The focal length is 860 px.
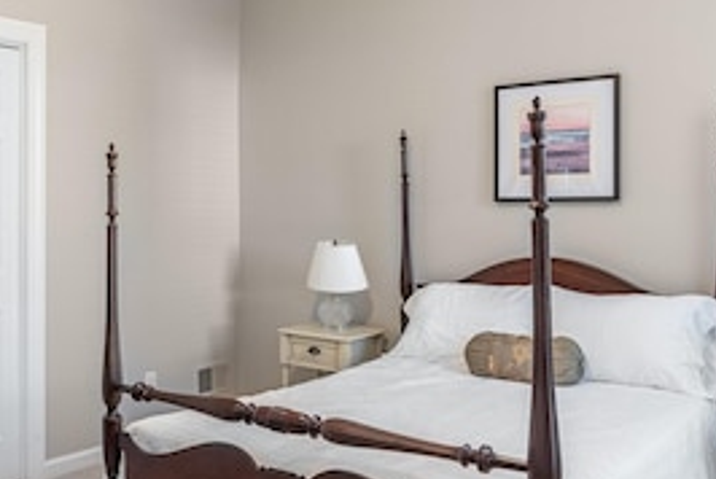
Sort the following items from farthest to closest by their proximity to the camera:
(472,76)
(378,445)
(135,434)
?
1. (472,76)
2. (135,434)
3. (378,445)

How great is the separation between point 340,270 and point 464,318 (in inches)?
26.2

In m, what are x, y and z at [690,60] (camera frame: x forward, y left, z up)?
(3.83, -1.29, 0.73)

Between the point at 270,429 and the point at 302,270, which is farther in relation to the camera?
the point at 302,270

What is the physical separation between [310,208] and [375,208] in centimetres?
40

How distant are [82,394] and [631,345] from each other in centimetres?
242

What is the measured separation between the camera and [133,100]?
4302 millimetres

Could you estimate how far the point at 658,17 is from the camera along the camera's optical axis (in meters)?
3.88

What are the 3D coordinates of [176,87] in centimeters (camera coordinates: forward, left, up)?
(458, 99, 83)

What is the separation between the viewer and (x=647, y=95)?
3.92m

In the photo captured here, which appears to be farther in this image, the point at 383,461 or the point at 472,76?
the point at 472,76

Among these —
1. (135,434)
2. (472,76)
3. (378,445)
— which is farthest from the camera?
(472,76)

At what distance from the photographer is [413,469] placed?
7.77ft

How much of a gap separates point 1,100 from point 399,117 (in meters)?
1.97

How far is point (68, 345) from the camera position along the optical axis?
4013 mm

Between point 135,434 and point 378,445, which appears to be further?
point 135,434

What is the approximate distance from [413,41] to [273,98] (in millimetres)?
893

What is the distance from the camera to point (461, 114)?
4327 mm

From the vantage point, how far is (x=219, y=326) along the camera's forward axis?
4929 millimetres

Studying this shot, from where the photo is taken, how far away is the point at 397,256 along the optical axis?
14.9ft

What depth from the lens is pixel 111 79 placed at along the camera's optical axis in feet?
13.7

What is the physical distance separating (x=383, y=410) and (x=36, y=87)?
215 centimetres

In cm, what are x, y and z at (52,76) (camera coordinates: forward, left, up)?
(385, 143, 77)
